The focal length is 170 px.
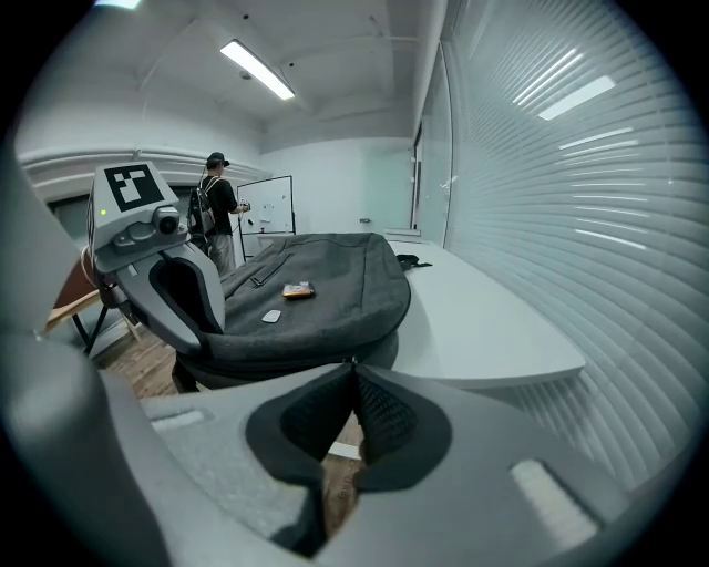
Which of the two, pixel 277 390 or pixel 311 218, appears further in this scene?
pixel 311 218

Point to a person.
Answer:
(216, 216)

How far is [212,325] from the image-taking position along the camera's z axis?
11.4 cm

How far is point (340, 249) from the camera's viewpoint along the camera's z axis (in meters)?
0.398

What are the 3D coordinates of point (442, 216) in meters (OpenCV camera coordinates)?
(0.546, -0.420, 0.942)

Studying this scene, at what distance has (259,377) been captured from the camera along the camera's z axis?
3.95 inches

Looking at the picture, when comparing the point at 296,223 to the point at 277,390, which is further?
the point at 296,223

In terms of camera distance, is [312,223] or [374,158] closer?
[374,158]

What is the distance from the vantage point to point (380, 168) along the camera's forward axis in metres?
2.564

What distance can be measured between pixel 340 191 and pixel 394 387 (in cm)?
329.0

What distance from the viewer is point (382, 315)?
0.131 m

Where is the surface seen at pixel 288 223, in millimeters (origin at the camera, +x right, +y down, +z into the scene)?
(-1120, -997, 2576)

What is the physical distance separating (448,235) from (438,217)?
0.283m

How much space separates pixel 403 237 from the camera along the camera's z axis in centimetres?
106.4

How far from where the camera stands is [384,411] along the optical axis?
6.7 cm

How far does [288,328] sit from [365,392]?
111 millimetres

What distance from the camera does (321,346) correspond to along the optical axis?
108mm

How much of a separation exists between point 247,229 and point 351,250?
3284mm
